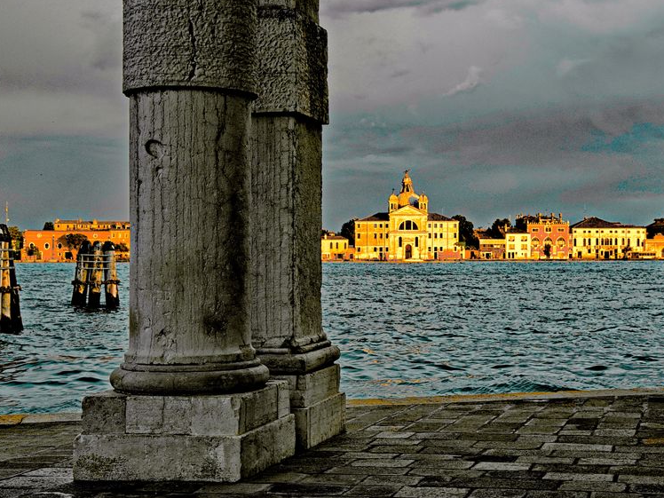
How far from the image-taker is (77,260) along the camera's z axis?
4397 centimetres

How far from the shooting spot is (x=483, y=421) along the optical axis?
678 centimetres

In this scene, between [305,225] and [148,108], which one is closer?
[148,108]

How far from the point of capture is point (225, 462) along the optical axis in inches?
188

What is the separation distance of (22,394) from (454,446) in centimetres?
1233

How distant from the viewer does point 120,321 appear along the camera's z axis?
38548 millimetres

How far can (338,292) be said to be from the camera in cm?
6568

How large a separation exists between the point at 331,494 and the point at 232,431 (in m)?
0.67

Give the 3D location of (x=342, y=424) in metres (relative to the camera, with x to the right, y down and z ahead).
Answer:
(0.07, 1.18, 6.40)

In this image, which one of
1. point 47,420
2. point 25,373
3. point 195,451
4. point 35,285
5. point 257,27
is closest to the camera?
point 195,451

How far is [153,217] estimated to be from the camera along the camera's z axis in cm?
503

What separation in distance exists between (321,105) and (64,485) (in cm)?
291

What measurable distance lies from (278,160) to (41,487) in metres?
2.38

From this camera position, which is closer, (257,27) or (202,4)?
(202,4)

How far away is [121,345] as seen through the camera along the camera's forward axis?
28744 mm

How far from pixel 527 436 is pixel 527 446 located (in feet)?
1.38

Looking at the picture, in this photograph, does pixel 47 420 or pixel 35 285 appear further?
pixel 35 285

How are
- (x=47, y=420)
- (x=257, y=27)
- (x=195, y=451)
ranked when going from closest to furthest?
(x=195, y=451), (x=257, y=27), (x=47, y=420)

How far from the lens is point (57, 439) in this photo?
650 cm

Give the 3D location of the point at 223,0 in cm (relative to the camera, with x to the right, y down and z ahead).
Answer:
(-57, -130, 506)

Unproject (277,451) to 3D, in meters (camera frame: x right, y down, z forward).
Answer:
(-0.30, 1.12, 5.29)

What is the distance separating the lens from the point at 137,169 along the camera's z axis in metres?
5.08

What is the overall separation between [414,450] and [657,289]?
67.4 metres
